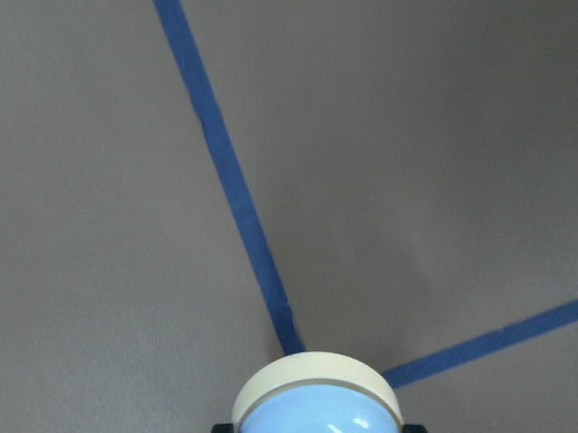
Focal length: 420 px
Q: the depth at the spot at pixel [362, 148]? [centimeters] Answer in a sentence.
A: The spot at pixel [362, 148] sits about 22.3 centimeters away.
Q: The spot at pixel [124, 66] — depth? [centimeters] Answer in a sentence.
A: It's 21.8 centimeters away.
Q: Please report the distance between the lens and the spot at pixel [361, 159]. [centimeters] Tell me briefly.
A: 22.3 centimeters from the camera.
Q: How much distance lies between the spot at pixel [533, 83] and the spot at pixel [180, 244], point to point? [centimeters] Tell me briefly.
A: About 20.8 centimeters, straight-line.
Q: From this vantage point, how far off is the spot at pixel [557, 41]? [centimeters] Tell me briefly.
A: 22.5 centimeters from the camera.
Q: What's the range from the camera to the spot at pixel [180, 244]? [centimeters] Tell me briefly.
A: Somewhere near 22.0 centimeters.
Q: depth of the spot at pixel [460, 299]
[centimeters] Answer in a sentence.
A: It's roughly 22.4 centimeters from the lens.
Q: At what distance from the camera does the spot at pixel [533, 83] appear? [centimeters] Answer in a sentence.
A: It's roughly 22.6 centimeters from the lens.
